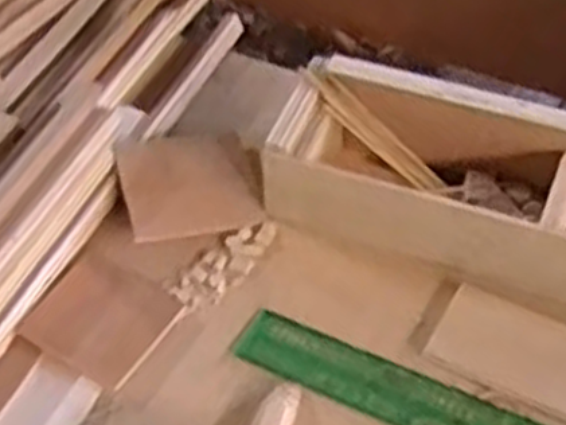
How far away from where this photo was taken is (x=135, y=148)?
792mm

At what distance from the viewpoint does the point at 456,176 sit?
2.535 ft

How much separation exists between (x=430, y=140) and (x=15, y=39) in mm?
357

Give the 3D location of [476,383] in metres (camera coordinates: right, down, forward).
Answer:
(0.131, 0.116, 0.692)

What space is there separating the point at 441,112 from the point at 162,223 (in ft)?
0.72

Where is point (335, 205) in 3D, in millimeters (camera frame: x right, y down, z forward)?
(37, -5, 730)

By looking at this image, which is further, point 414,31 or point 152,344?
point 414,31

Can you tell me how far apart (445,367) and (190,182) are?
24.1 centimetres

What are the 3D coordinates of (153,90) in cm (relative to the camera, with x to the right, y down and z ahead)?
(-10.5, -9.9, 84.2)

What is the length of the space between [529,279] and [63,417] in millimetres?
329

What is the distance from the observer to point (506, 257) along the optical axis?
2.311 feet

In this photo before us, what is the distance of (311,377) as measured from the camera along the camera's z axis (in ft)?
2.30

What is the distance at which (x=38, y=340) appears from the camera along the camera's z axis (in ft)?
2.30

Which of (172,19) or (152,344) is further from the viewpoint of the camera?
(172,19)

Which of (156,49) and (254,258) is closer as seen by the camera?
(254,258)

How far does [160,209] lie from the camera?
0.77 m

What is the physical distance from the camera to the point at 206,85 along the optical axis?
0.86 metres

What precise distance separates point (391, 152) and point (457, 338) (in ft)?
0.48

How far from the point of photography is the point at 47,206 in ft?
2.40

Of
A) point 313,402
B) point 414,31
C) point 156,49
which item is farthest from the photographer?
point 414,31

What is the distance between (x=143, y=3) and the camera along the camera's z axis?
88.9cm

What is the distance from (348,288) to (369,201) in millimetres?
70

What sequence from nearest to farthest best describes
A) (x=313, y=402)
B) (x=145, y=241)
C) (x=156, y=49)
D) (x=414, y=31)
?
(x=313, y=402), (x=145, y=241), (x=156, y=49), (x=414, y=31)
